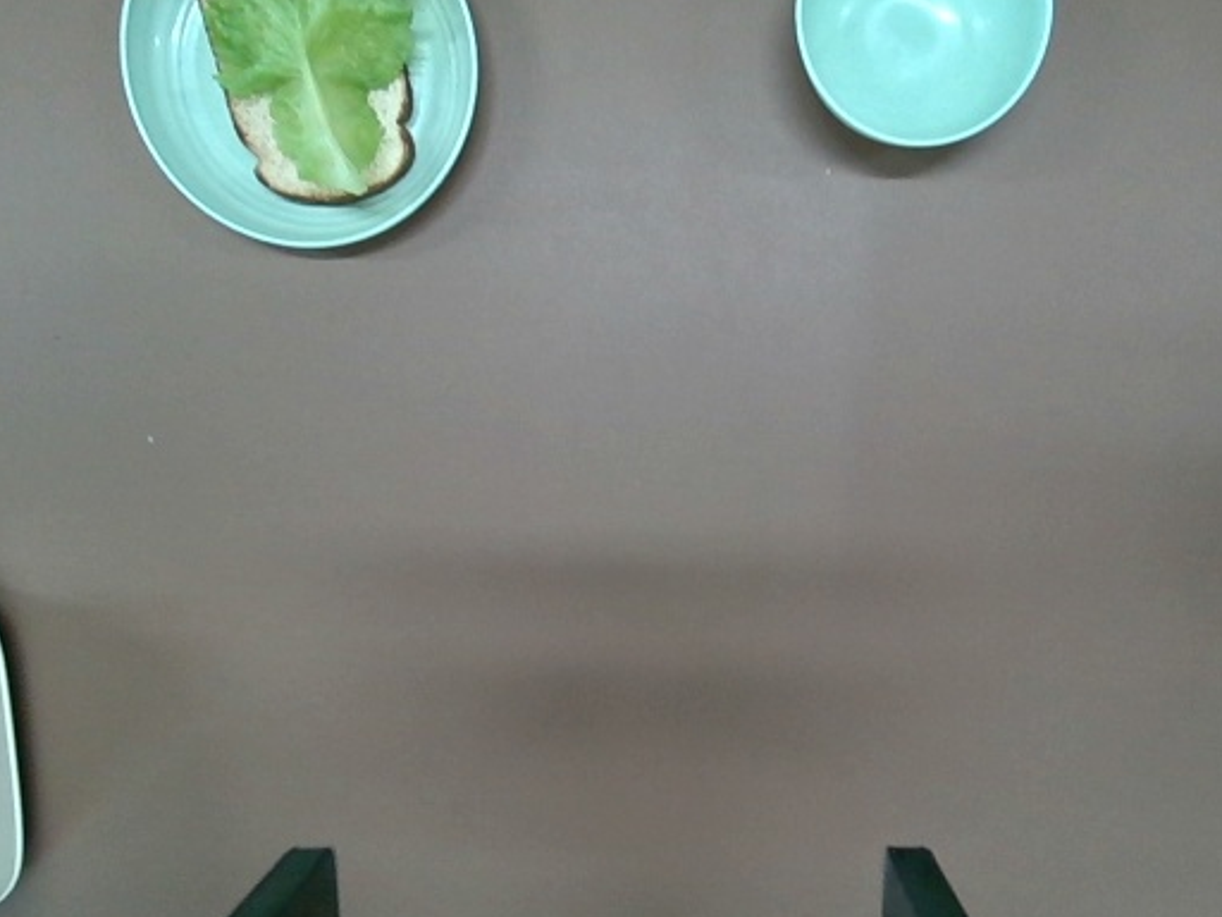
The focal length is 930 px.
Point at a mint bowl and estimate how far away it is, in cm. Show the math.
Location: (920, 32)
Opposite edges: (798, 42), (1048, 42)
Apparent size = 1048 - 798 = 250 px
Actual size: about 13.3 cm
Distance = focal length * actual size / apparent size = 930 * 13.3 / 250 = 49.5 cm
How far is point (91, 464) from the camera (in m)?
0.577
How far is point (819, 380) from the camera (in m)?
0.564
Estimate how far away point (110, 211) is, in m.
0.551
